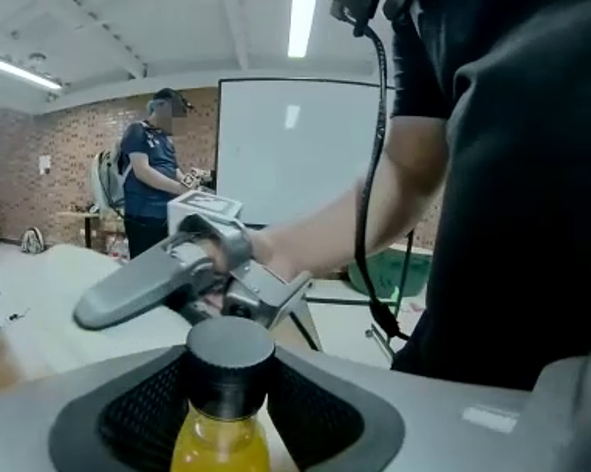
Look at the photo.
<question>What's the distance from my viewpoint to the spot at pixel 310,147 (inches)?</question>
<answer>approximately 52.9 inches</answer>
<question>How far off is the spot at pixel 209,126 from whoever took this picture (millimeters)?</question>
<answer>approximately 2791 millimeters</answer>
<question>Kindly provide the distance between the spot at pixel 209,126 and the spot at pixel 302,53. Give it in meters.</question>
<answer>approximately 1.482 meters</answer>
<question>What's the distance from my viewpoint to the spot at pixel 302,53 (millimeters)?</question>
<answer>approximately 2099 millimeters</answer>
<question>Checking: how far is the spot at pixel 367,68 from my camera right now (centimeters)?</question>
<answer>approximately 298.2 centimeters</answer>
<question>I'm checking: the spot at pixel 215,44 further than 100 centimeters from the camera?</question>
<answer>yes</answer>
